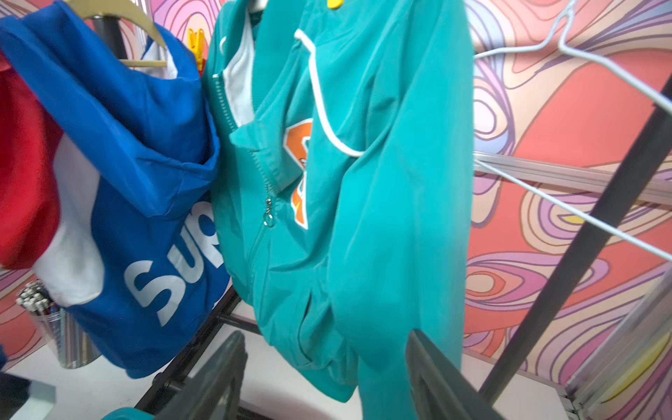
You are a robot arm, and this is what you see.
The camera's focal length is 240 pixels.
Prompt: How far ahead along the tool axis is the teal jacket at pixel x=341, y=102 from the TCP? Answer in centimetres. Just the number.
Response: 11.5

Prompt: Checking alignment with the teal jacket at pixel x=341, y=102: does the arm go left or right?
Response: right

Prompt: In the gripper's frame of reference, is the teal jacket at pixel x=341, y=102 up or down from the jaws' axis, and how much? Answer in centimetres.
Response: up by 7.7

